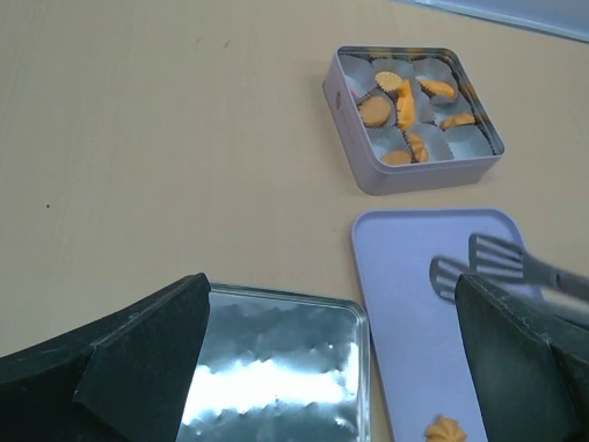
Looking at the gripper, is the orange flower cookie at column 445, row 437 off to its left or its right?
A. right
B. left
A

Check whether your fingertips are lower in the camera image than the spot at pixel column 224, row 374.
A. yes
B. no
B

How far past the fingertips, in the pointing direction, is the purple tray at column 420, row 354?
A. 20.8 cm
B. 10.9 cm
B

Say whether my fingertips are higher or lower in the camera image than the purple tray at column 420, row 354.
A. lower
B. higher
B

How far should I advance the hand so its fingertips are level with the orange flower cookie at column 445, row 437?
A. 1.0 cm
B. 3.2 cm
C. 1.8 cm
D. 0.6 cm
B

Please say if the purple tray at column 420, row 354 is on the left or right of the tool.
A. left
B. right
B

